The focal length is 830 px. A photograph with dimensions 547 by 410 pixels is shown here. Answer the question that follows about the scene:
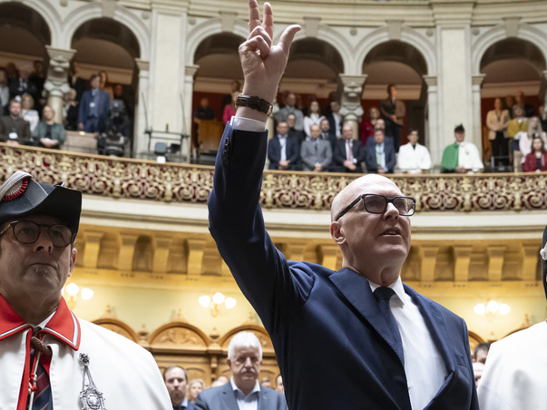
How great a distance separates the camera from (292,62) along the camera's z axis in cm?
1701

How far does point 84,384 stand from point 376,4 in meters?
14.1

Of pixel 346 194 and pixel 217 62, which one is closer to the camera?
pixel 346 194

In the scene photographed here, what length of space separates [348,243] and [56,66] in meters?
13.1

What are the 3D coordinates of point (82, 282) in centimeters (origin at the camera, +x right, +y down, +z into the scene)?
(-285, 117, 1262)

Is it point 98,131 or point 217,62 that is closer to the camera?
point 98,131

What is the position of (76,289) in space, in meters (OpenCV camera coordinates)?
(-2.90, 1.27, 12.48)

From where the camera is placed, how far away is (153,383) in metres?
1.99

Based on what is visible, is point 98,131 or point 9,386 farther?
point 98,131

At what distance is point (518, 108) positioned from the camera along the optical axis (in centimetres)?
1479

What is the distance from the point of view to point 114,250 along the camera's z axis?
504 inches

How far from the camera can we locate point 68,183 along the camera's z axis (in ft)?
40.8

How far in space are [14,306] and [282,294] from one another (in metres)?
0.63

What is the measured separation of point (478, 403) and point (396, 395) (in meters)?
0.47

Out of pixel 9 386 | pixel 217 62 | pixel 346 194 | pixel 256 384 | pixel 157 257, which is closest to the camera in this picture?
pixel 9 386

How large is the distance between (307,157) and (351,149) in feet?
2.53

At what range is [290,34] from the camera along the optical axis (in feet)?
6.73

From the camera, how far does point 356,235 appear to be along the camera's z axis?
213 cm

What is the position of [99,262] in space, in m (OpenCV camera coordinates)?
(-2.63, 0.89, 12.78)

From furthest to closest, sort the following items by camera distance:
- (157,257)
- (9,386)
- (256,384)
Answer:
(157,257), (256,384), (9,386)

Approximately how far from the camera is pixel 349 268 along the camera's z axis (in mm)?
2172

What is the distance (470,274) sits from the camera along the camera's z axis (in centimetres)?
1300

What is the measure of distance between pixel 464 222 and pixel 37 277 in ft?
37.0
